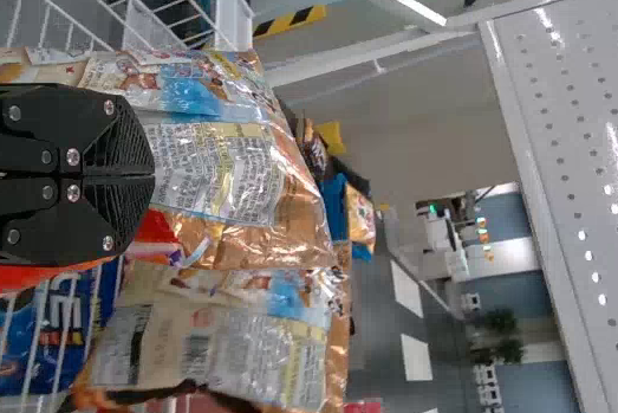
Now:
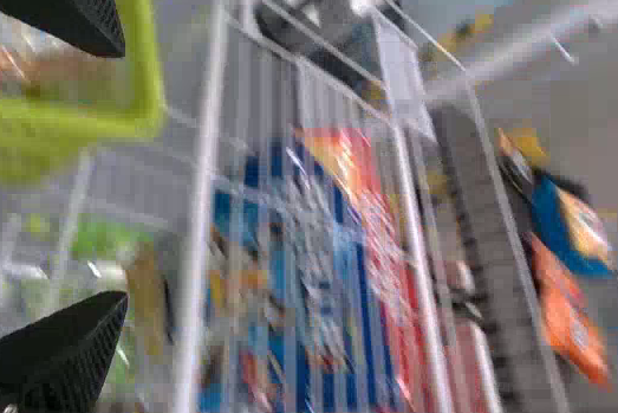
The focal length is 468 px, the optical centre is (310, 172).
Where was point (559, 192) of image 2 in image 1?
[345, 184]
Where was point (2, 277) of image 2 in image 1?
out of view
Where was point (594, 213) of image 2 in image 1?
[369, 204]
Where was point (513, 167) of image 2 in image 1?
[311, 153]
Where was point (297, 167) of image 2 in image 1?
hidden
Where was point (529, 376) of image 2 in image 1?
hidden
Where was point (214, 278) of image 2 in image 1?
out of view
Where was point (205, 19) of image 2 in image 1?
out of view
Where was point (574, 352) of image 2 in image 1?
hidden
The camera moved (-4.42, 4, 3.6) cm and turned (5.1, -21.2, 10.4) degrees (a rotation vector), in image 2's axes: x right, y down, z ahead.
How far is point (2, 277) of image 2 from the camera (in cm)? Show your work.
Match in image 1: out of view, so can't triangulate
Estimated depth ≈ 69.6 cm
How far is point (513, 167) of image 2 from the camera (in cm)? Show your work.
Match in image 1: (311, 153)
Lens distortion: small
Without the rotation = (311, 153) rotated by (-5.1, 21.2, -10.4) degrees = (492, 179)
Disparity in x = 492 − 513 = -21 px
Pixels from centre = 492 − 310 = 182 px
Depth = (focal length × move right − pixels from centre × move ahead) ÷ disparity = (468 × (-4.42) − 182 × 3.6) ÷ (-21) = (-2068.56 − 655.2) ÷ (-21) = -2723.76 ÷ (-21) = 129.7 cm
